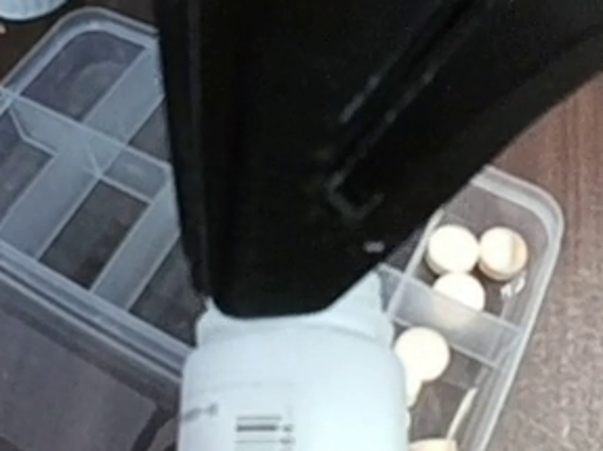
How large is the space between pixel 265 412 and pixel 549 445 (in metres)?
0.078

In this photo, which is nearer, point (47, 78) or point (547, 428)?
point (547, 428)

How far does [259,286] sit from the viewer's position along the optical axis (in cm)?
7.2

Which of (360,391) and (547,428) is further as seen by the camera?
(547,428)

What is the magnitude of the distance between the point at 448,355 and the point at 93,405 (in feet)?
0.237

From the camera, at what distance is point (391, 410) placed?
0.089 m

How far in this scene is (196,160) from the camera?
61 millimetres

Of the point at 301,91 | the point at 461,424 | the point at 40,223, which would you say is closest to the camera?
the point at 301,91

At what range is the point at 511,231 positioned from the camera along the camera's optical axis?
154 millimetres

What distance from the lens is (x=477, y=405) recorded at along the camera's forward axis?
136 millimetres

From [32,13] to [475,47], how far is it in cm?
16.0

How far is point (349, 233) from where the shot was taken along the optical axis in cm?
7.0

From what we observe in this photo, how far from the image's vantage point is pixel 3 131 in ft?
0.526

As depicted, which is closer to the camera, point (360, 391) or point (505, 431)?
point (360, 391)

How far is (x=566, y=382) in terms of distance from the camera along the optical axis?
141mm

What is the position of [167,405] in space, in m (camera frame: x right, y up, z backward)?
(-0.027, -0.036, -0.136)

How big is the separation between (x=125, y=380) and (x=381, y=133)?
0.091m

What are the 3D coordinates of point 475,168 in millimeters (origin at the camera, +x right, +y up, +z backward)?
(18, 6, -70)

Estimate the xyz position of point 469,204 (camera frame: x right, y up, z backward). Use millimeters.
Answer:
(39, 5, -160)

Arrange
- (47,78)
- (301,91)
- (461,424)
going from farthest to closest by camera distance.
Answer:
1. (47,78)
2. (461,424)
3. (301,91)

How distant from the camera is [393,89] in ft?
0.228

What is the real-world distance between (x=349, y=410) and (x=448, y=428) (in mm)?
55

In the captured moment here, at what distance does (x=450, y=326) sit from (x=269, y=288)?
0.080 m
